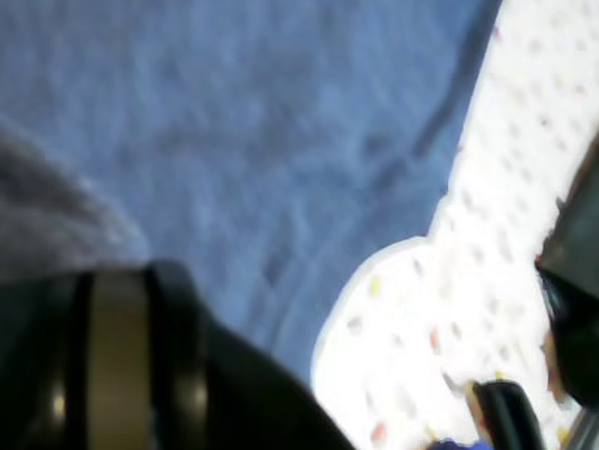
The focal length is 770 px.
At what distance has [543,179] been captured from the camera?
18.91 inches

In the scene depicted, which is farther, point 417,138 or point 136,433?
point 417,138

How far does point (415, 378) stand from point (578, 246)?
5.92 inches

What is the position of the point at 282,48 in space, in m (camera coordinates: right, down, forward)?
(-0.009, -0.066, 0.312)

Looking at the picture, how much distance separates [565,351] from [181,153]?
0.901 feet

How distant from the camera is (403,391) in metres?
0.36

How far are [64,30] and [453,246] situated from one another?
23.1 centimetres

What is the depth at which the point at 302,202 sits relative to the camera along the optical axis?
0.31 metres

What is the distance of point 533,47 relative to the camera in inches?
19.20

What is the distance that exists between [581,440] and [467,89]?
20.0cm

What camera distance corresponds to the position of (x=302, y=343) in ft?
0.99

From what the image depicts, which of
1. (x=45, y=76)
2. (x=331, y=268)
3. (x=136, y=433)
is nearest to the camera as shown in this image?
(x=136, y=433)

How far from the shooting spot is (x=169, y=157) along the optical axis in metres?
0.27

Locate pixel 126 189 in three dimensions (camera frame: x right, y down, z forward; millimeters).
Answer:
(-56, -12, 248)

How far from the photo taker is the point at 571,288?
1.506 feet

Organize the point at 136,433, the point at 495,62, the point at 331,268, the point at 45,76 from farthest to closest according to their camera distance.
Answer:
the point at 495,62, the point at 331,268, the point at 45,76, the point at 136,433

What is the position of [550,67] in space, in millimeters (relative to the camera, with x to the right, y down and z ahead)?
(139, -88, 502)

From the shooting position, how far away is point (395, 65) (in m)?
0.37

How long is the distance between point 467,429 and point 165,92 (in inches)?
8.84

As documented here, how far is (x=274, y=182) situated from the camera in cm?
30.0

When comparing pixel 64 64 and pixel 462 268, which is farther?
pixel 462 268

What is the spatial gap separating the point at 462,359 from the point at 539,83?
178mm

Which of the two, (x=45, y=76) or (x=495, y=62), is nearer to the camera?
(x=45, y=76)
